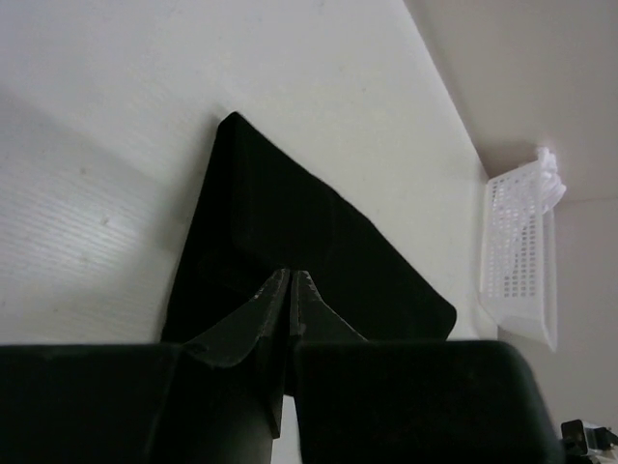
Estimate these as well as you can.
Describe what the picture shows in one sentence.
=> A dark piece of cloth lies on a pale surface in front of a dark gripper, with a white plastic basket off to the right.
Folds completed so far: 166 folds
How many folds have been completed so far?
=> 166 folds
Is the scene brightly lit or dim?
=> Dim, with dark shadows
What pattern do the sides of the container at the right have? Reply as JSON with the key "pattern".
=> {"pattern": "rows of small holes"}
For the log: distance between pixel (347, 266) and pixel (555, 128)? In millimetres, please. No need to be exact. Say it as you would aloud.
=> five hundred eighty-seven millimetres
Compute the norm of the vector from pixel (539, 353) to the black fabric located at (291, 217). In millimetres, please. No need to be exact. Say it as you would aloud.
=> seven hundred sixty-two millimetres
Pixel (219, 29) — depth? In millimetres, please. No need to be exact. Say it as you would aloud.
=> two hundred fifty millimetres
